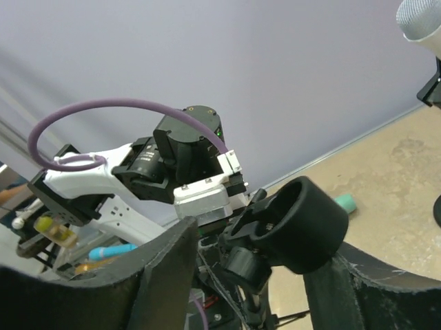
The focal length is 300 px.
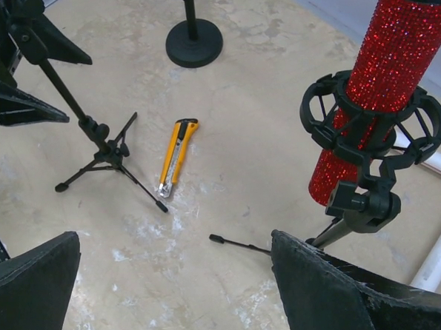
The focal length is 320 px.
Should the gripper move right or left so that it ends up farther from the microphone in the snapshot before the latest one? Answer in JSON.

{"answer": "left"}

